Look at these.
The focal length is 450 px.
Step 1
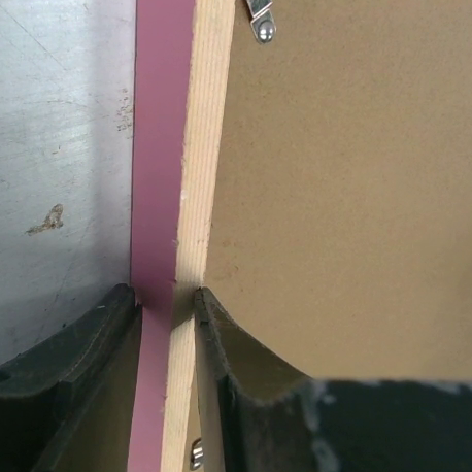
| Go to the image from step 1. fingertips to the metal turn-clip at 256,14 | 0.090 meters |
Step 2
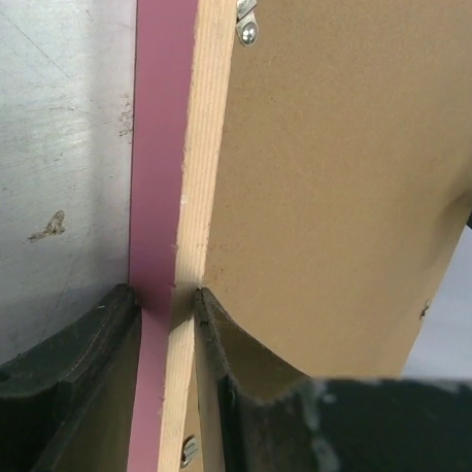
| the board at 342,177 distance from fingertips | 0.111 meters |
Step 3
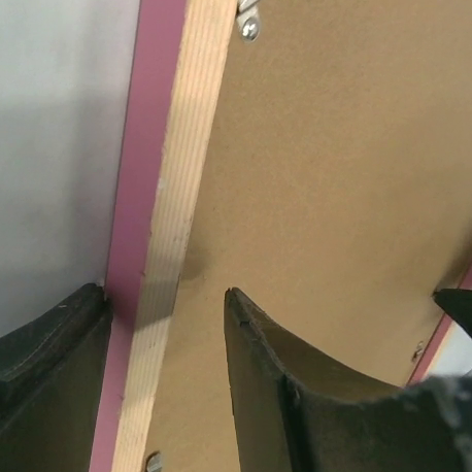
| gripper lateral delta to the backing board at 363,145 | Right 0.086 meters |
